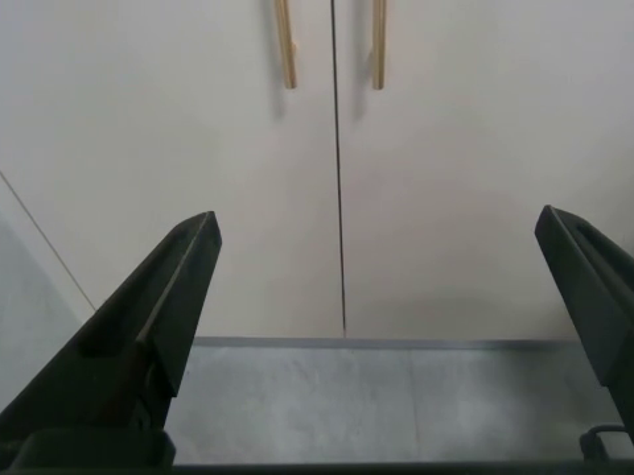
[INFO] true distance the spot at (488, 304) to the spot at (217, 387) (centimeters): 43.8
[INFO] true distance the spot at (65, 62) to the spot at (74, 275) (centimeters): 28.1
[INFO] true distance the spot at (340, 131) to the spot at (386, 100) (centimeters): 5.1
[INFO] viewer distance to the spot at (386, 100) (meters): 0.376
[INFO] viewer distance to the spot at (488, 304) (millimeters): 558
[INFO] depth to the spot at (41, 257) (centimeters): 54.4
